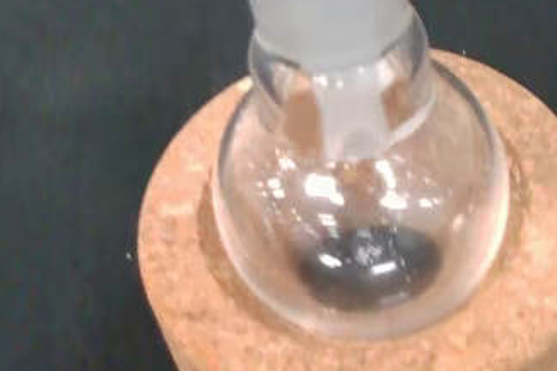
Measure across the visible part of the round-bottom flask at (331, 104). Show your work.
Physical size ~ 3.8 cm
Endpoints: (227, 128), (457, 77)
Size in the image = sqrt((457 - 227)**2 + (128 - 77)**2) = 236 px
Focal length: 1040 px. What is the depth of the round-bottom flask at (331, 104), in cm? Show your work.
Distance from the camera = focal length * physical size / size in the image = 1040 * 3.8 / 236 = 16.7 cm
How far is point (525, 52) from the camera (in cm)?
23.5
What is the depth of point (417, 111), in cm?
15.6
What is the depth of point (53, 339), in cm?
20.4
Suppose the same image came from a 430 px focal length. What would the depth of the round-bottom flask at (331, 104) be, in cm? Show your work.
Distance from the camera = focal length * physical size / size in the image = 430 * 3.8 / 236 = 6.9 cm
